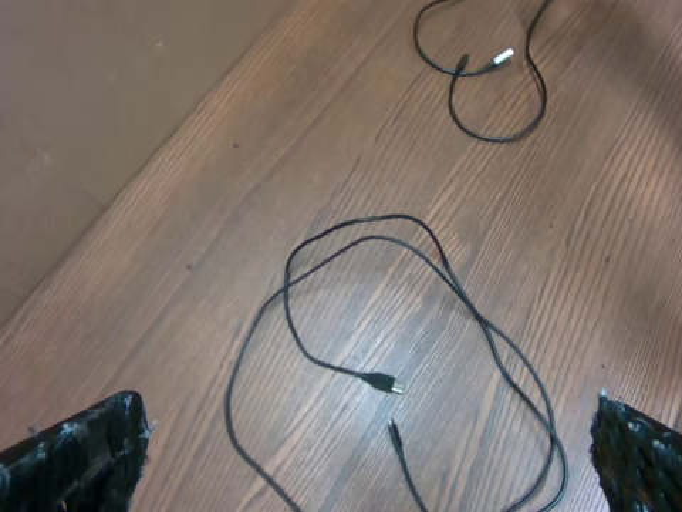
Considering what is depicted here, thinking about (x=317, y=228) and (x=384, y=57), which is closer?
(x=317, y=228)

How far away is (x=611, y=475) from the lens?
0.281ft

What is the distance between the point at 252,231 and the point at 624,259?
0.463 m

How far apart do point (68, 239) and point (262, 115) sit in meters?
0.304

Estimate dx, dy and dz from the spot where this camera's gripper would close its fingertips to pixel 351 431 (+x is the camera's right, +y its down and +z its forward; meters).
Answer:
(0.006, 0.157, 0.406)

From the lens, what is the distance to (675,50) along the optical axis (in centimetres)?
62.7

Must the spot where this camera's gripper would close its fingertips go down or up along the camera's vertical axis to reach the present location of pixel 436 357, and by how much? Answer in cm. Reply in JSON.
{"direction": "down", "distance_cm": 8.1}

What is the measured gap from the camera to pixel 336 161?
62.9 cm

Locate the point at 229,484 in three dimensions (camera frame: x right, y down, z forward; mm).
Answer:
(-118, 243, 500)

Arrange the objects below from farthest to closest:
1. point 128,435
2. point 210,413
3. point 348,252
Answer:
1. point 348,252
2. point 210,413
3. point 128,435

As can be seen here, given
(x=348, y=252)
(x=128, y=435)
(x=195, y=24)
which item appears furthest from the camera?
(x=195, y=24)

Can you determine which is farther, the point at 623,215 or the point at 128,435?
the point at 623,215

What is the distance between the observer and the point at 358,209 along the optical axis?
0.599 m

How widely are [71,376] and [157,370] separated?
104 mm

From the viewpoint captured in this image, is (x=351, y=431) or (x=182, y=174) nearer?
(x=351, y=431)

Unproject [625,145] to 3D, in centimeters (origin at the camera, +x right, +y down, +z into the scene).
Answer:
(37.8, -14.7, 58.2)

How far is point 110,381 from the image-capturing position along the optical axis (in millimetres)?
560

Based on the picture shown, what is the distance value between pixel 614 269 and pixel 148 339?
565 millimetres

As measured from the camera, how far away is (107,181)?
0.633 meters

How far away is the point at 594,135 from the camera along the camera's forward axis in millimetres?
593

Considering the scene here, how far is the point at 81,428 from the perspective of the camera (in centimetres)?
7.9

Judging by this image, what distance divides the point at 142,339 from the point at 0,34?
33.9cm

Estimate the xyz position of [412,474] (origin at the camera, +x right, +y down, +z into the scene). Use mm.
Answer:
(76, 229, 477)

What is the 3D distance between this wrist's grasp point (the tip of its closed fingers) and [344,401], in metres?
0.438

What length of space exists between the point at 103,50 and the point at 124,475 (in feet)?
1.897

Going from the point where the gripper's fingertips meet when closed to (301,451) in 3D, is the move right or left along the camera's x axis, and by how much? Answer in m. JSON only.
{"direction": "left", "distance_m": 0.048}

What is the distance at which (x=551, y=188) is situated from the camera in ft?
1.882
